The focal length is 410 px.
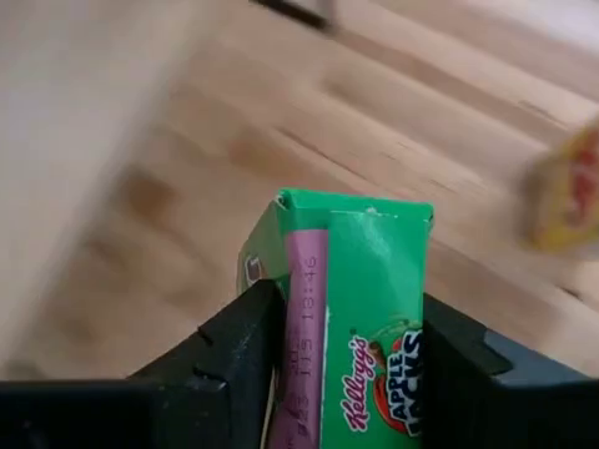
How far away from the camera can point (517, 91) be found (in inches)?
12.24

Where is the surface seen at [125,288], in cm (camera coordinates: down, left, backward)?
(5.6, 15.2, -35.0)

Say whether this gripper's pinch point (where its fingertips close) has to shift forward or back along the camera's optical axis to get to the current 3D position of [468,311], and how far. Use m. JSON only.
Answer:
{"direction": "forward", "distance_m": 0.189}

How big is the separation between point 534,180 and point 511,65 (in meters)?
0.092

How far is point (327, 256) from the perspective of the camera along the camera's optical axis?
0.082 meters

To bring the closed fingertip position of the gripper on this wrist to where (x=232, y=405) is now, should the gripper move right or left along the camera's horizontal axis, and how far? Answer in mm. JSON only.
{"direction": "left", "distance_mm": 19}

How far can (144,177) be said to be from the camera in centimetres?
36.0

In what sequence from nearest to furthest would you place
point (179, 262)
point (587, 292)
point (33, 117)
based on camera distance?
point (587, 292), point (179, 262), point (33, 117)

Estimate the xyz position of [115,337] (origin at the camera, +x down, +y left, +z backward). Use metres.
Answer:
(0.098, 0.159, -0.346)

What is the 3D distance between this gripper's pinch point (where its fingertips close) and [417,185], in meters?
0.228

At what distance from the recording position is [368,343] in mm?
79

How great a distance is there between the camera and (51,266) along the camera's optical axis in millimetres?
366

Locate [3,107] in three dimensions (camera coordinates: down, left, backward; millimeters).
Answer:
(-116, 296, -395)

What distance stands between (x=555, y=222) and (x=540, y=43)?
151mm

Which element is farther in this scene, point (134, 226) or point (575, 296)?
point (134, 226)

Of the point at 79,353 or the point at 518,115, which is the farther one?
the point at 79,353

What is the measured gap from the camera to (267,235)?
4.02 inches

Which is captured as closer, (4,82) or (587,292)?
(587,292)

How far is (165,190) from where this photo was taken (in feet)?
1.163

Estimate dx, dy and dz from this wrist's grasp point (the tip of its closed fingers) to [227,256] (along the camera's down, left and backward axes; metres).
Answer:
(0.008, 0.069, -0.228)

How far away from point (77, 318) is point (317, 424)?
34.6 cm

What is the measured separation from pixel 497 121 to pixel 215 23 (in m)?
0.258

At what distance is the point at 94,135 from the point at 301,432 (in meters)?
0.376

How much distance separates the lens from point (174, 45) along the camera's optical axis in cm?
37.1

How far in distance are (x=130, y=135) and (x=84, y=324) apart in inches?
6.90

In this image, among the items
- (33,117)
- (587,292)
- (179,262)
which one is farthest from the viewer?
(33,117)

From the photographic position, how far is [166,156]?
0.358 m
